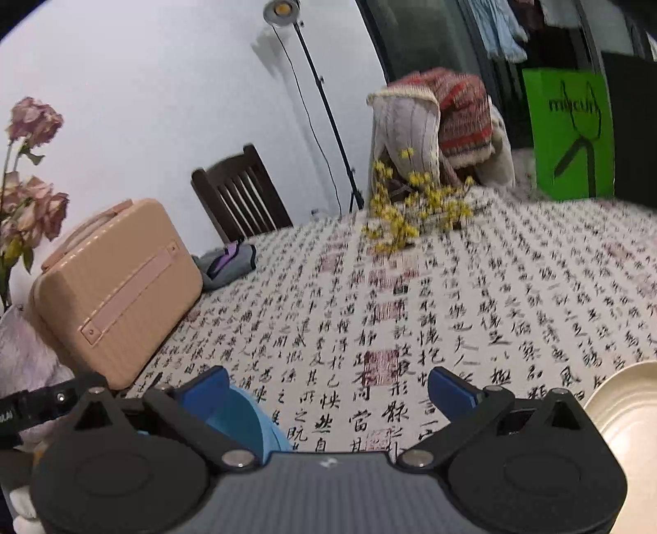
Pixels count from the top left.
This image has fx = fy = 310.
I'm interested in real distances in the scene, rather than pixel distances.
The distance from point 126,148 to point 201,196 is 12 inches.
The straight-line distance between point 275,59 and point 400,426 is 80 inches.
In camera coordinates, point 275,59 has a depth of 58 inches.
